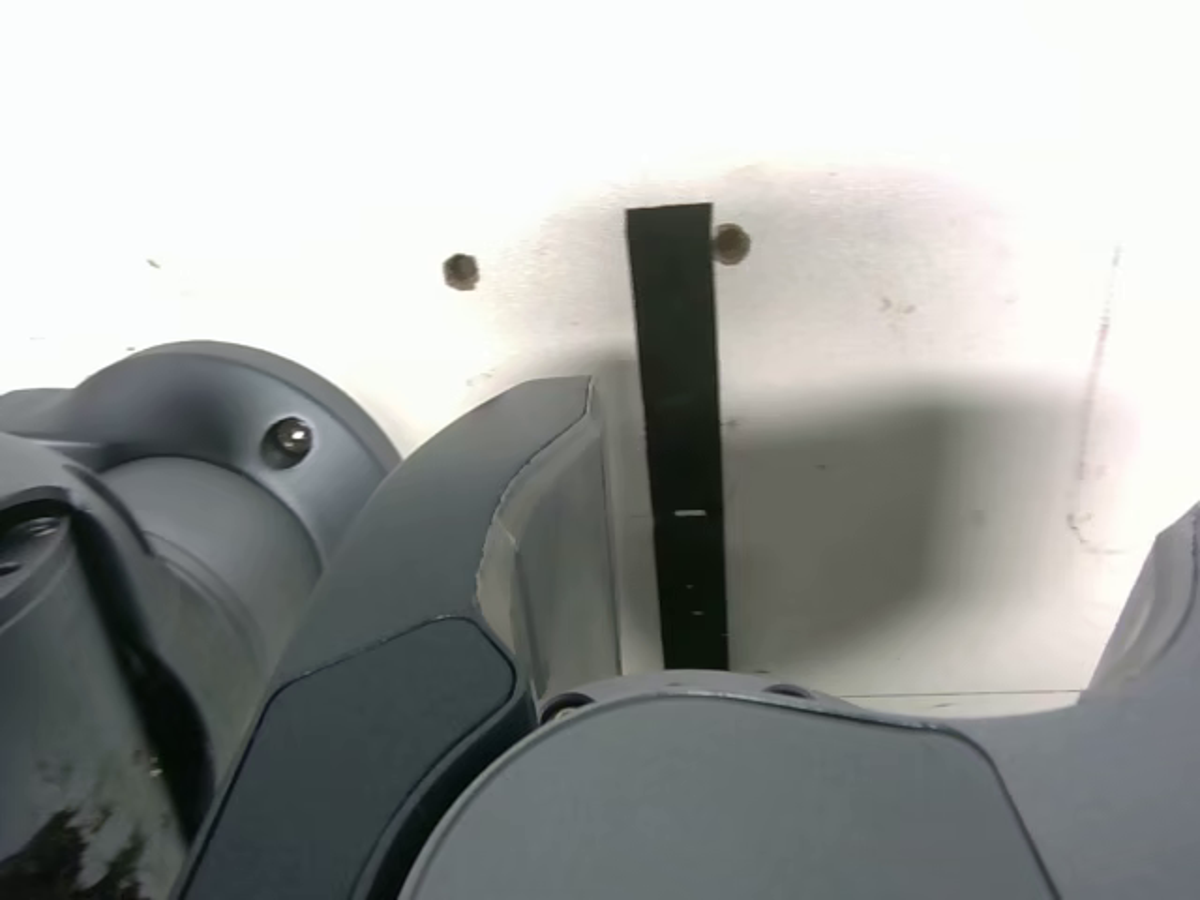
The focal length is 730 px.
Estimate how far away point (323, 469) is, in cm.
18.5
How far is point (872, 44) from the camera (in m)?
0.151
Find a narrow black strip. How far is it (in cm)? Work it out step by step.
Pixel: (675, 411)
Opposite edges: (646, 438), (721, 435)
Apparent span = √((721 − 646)² + (438 − 435)²) = 75 px
Real span ≈ 2.0 cm
Distance from the camera = focal length × real span / apparent span = 730 × 2.0 / 75 = 19.5 cm
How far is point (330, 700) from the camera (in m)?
0.068
